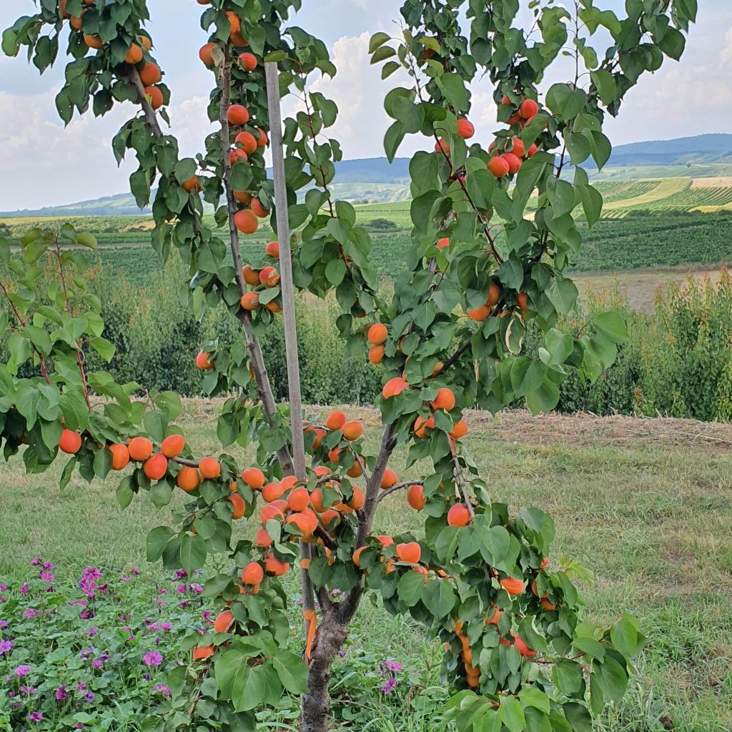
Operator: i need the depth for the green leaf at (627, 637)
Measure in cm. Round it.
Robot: About 212 centimetres from the camera.
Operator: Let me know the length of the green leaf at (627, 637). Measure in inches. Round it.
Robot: 3 inches end to end.
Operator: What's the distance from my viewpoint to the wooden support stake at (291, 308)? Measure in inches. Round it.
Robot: I'd estimate 95 inches.
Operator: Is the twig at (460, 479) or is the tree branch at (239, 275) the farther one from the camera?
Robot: the tree branch
